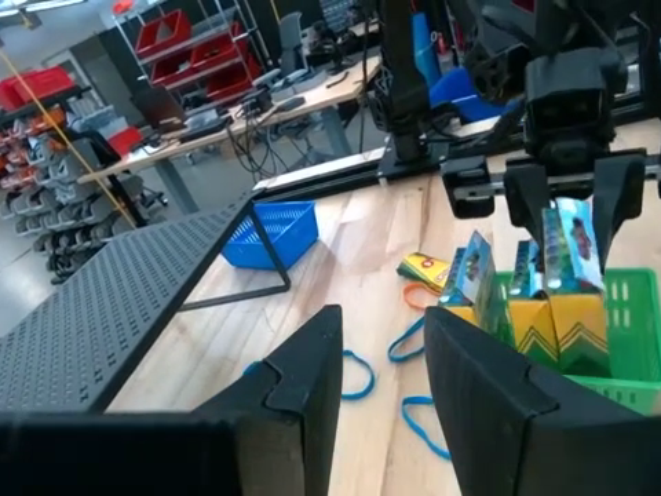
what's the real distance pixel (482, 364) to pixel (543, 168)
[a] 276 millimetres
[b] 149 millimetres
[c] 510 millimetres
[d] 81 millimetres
[a] 276 millimetres
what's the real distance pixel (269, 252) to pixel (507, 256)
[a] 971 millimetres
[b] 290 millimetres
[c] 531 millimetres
[b] 290 millimetres
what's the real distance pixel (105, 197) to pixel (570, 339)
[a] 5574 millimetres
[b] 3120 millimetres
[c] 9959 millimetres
[b] 3120 millimetres
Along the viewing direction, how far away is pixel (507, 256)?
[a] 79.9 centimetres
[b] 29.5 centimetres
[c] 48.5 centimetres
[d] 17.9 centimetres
[c] 48.5 centimetres
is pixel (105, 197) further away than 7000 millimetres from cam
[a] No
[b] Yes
[a] No
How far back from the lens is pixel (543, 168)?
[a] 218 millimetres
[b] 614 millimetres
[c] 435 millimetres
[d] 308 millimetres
[d] 308 millimetres
